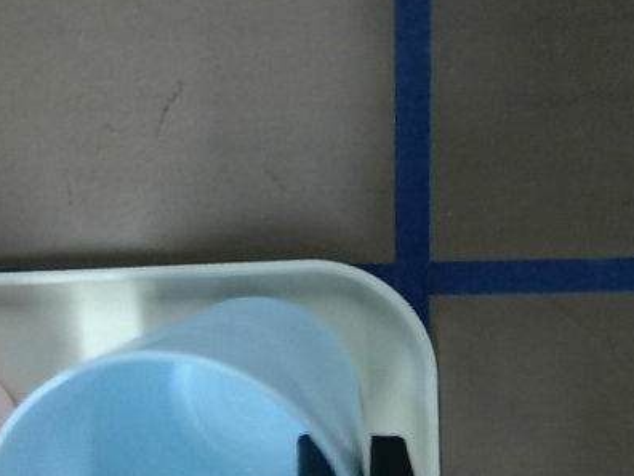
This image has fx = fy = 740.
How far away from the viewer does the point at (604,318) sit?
0.212m

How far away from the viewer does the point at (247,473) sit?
0.216m

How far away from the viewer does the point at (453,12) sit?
0.198m

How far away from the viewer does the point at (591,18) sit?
0.197m

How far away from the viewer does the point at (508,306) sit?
0.212m

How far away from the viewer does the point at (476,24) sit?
0.199m

